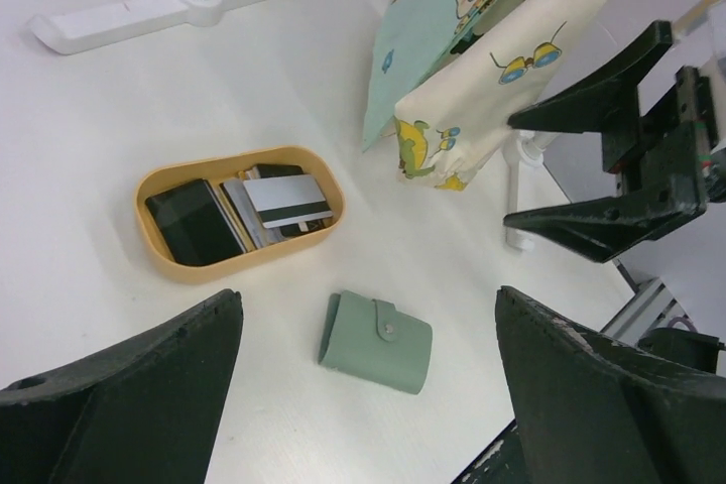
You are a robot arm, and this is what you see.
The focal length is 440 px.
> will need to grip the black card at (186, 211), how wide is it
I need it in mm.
54
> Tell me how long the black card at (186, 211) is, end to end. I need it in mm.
79
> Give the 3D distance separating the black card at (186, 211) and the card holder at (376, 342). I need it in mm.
212
